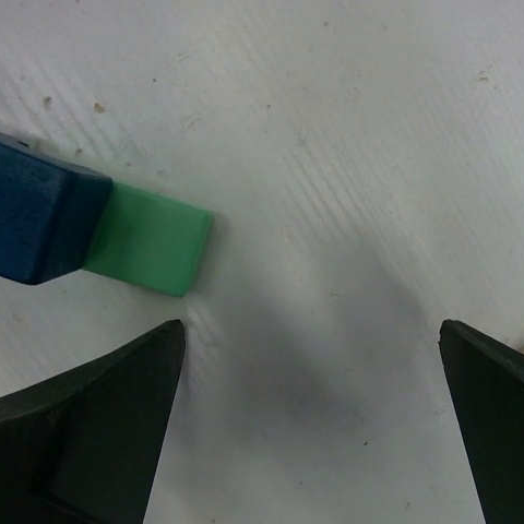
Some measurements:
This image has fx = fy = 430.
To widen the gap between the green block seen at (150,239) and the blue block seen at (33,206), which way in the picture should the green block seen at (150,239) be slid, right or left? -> Right.
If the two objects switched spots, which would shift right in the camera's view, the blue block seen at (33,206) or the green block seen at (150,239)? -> The blue block.
